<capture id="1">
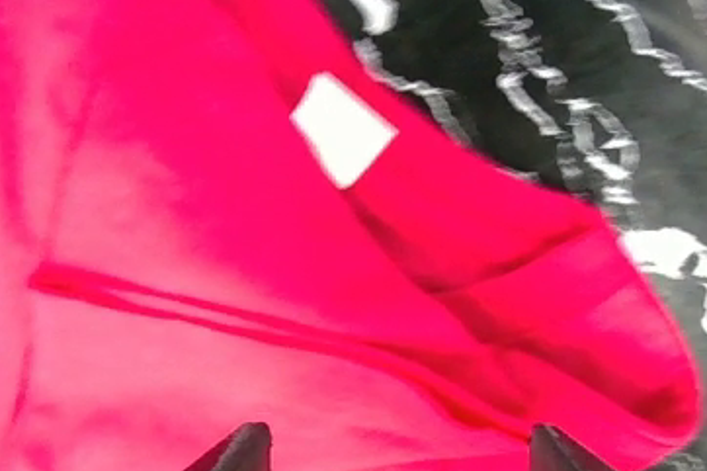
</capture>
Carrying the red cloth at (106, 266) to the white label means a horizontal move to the right in the frame.
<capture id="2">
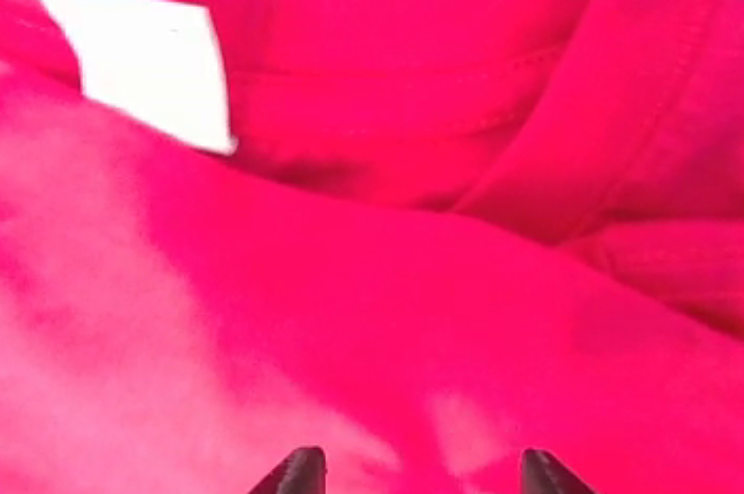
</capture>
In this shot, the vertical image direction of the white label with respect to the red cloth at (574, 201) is up.
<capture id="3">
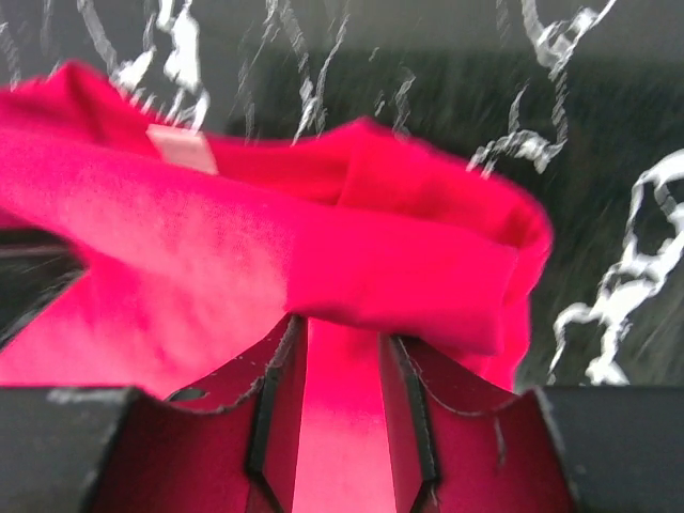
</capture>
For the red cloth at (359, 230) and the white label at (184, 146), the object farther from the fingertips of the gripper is the white label.
